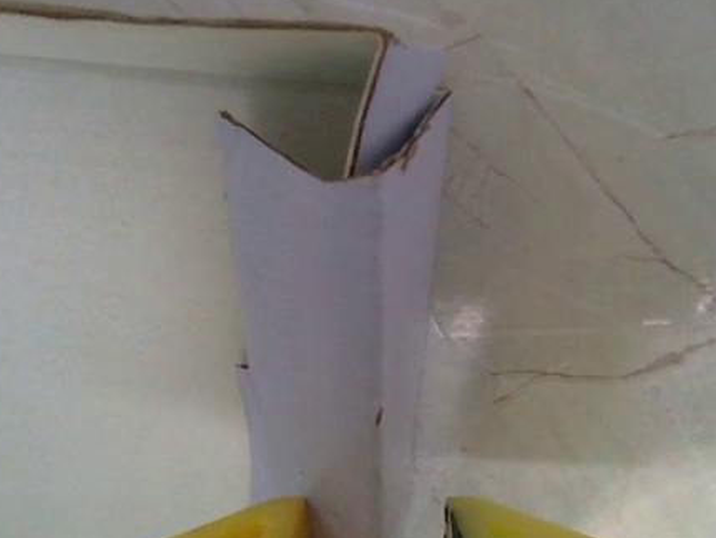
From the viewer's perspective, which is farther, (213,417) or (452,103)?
(213,417)

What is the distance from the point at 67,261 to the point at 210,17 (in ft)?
0.151

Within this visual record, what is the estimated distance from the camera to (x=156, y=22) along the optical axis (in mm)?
81

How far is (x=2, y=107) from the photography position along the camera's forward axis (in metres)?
0.091

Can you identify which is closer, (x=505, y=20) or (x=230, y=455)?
(x=505, y=20)

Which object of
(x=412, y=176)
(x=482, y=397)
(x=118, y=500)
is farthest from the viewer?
(x=118, y=500)

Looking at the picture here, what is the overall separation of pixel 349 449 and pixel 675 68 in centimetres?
5.9

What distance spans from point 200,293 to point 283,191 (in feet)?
0.104

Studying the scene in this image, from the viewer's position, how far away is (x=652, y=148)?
0.075m

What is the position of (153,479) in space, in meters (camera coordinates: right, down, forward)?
(-0.038, 0.040, 0.122)

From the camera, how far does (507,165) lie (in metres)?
0.079

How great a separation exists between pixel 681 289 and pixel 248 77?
61 millimetres

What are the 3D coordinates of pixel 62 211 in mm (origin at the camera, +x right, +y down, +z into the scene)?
(-44, -9, 98)

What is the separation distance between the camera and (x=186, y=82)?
0.084 m

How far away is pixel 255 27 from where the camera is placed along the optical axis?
0.258 feet

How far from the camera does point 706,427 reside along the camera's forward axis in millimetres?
90

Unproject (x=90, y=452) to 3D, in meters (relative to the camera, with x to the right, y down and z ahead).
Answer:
(-0.050, 0.035, 0.122)

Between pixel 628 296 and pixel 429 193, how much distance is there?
30 mm

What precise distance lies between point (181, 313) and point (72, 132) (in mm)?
30

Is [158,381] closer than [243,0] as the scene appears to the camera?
No

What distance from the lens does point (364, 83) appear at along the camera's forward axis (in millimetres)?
78

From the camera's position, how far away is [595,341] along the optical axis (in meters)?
0.088

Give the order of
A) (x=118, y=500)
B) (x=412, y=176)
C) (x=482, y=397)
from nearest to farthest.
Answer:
(x=412, y=176), (x=482, y=397), (x=118, y=500)
